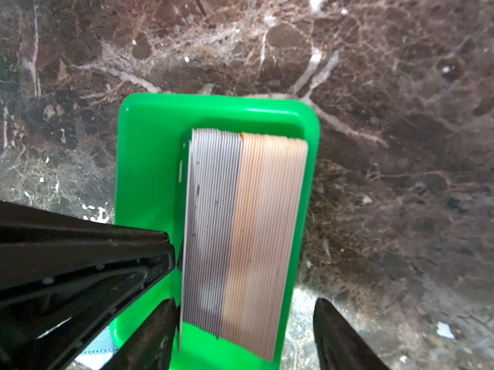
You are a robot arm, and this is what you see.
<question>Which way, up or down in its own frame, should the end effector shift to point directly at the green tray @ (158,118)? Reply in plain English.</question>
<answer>For pointing at the green tray @ (158,118), the required vertical shift in the gripper's frame is up.</answer>
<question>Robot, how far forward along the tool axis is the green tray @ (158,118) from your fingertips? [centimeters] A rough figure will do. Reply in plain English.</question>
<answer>The along-axis distance from the fingertips to the green tray @ (158,118) works out to 5 cm.</answer>
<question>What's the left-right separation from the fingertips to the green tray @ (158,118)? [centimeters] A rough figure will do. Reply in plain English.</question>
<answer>The side-to-side move that centers the gripper on the green tray @ (158,118) is 4 cm to the left.</answer>
